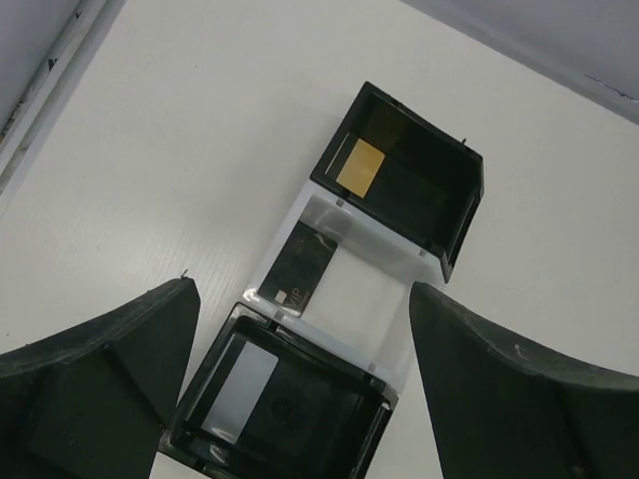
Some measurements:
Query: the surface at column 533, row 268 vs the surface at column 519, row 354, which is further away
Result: The more distant is the surface at column 533, row 268.
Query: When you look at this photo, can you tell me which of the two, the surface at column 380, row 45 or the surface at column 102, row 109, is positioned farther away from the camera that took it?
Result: the surface at column 380, row 45
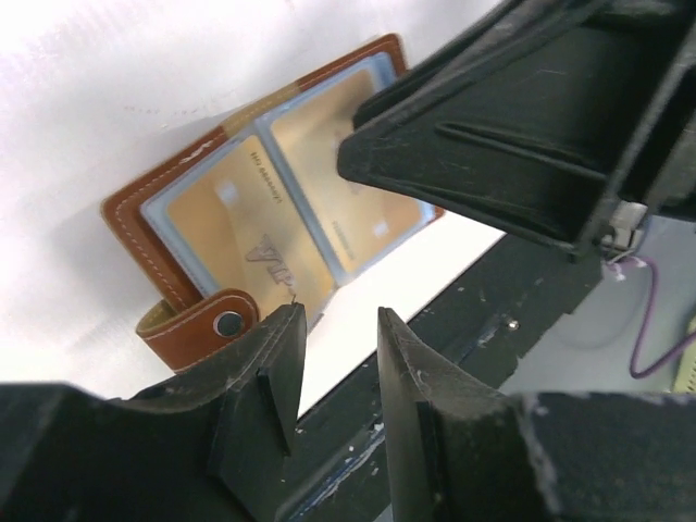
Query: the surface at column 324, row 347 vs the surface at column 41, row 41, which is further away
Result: The more distant is the surface at column 324, row 347.
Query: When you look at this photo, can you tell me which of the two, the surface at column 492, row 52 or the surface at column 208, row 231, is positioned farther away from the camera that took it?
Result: the surface at column 208, row 231
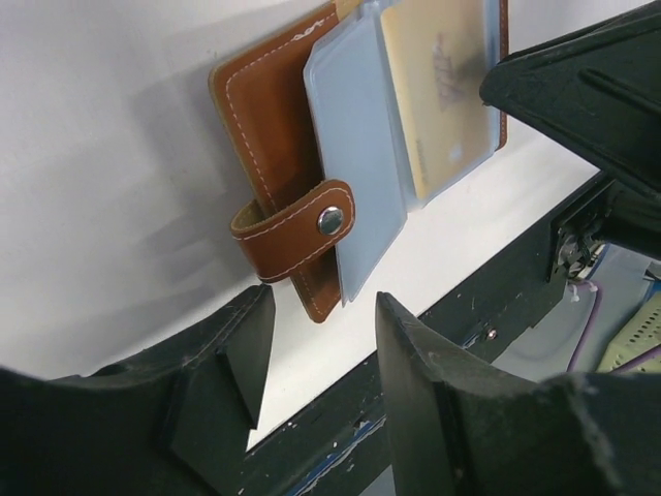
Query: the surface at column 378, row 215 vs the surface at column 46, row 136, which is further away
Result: The more distant is the surface at column 378, row 215.
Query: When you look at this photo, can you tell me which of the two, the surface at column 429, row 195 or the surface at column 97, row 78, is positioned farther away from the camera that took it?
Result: the surface at column 429, row 195
